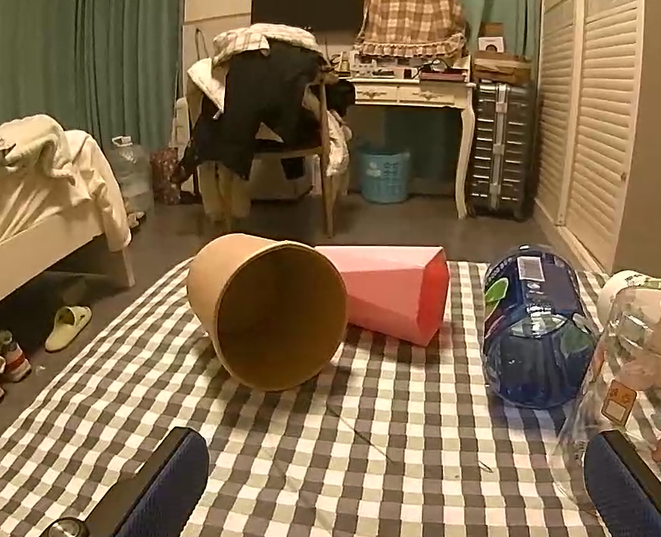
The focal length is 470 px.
What's nearer the camera in this picture, the spot at 343,504 or the spot at 559,179?
[A] the spot at 343,504
[B] the spot at 559,179
[A]
Is the spot at 523,435 or is the spot at 41,113 the farther one from the camera?
[A] the spot at 41,113
[B] the spot at 523,435
[A]
what is distance of the spot at 303,114 to the camera
[A] 7.32 m
[B] 1.80 m
[C] 3.63 m
[B]
Give me the depth of the spot at 88,42.
[A] 2.90 m
[B] 1.41 m
[A]
